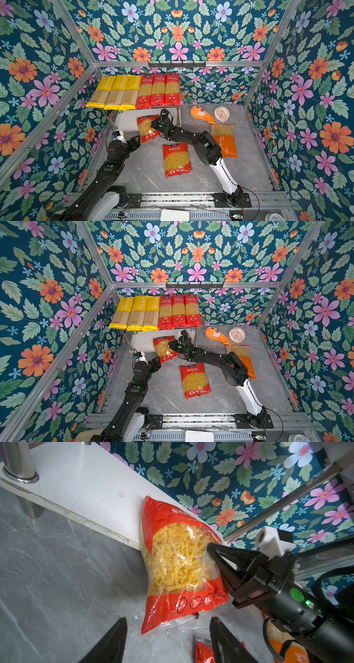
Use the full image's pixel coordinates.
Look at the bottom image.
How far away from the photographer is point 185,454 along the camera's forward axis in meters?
0.404

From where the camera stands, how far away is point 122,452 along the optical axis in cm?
42.0

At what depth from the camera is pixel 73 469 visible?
0.208 metres

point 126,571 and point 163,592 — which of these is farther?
point 126,571

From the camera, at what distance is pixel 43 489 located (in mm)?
165

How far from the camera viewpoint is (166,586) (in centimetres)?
16.7

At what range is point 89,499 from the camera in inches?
7.85

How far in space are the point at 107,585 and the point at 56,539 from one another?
11.0 centimetres

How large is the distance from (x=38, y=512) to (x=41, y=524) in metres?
0.018

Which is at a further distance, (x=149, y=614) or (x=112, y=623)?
(x=112, y=623)

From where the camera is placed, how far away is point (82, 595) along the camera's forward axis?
0.626 ft

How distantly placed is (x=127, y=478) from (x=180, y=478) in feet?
0.783

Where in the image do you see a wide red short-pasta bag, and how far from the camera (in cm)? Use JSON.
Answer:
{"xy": [178, 560], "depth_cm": 18.8}

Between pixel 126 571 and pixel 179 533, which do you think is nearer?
pixel 179 533

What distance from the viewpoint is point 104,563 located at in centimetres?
23.1

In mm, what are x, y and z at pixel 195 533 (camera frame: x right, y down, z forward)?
(44, -34, 220)

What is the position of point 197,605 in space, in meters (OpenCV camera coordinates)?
(0.041, 0.070, 0.181)

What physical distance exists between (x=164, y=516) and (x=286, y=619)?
0.212 m
